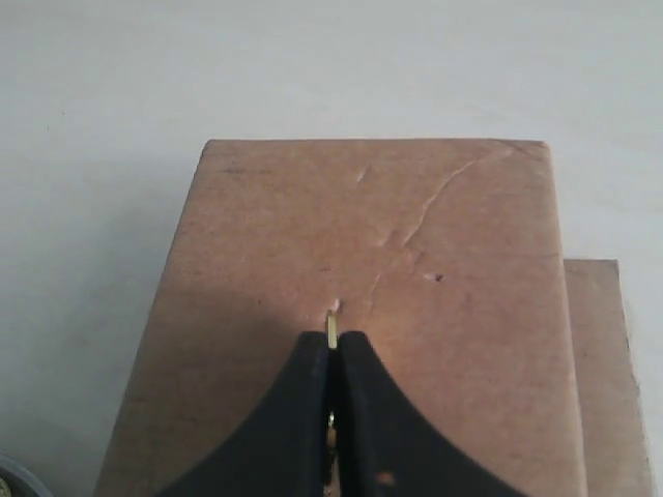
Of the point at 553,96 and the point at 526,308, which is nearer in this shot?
the point at 526,308

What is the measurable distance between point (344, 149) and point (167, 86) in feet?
0.828

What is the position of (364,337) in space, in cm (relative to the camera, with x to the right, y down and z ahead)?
(0.8, 2.4, 11.3)

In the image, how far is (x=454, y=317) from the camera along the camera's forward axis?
153 mm

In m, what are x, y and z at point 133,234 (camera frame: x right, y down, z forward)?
(-0.126, 0.004, 0.327)

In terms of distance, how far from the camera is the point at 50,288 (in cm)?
31.7

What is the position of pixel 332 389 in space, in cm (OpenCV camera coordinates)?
(0.0, 3.4, 10.7)

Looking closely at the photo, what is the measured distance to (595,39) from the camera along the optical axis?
343 mm

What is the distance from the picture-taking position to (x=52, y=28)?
1.508 ft

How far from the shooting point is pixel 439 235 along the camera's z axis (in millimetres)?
168

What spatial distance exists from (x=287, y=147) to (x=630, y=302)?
0.186 meters

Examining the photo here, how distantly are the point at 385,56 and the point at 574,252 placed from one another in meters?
0.190

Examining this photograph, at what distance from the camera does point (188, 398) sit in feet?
0.504

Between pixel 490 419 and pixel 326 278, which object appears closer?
pixel 490 419

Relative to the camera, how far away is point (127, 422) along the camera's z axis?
153 millimetres

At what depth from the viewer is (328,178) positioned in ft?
0.613

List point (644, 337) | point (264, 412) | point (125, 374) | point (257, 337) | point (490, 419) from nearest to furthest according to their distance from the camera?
point (264, 412) → point (490, 419) → point (257, 337) → point (644, 337) → point (125, 374)

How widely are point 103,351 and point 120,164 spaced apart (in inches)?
5.39

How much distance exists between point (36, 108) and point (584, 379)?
421 mm

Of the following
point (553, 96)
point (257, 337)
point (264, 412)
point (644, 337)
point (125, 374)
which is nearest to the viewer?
point (264, 412)

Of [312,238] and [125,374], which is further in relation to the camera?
[125,374]

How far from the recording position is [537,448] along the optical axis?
0.434 ft

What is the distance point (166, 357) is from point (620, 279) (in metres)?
0.222
